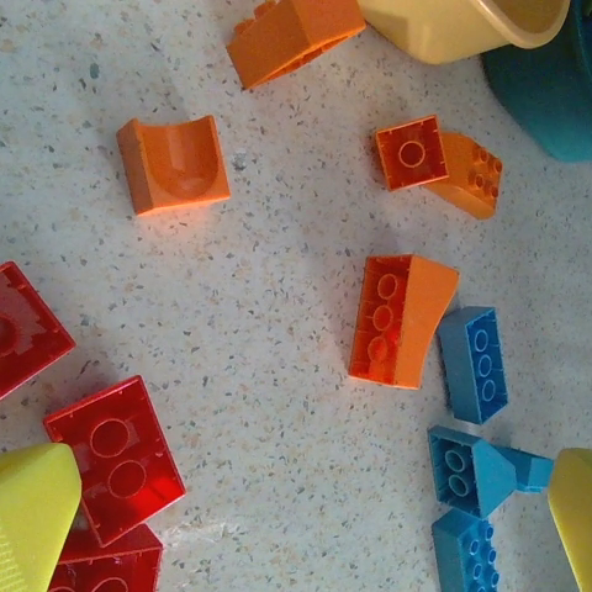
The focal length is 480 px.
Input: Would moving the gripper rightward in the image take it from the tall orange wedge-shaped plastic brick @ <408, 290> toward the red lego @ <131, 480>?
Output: no
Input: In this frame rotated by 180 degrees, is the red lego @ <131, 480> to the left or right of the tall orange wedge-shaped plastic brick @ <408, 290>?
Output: right
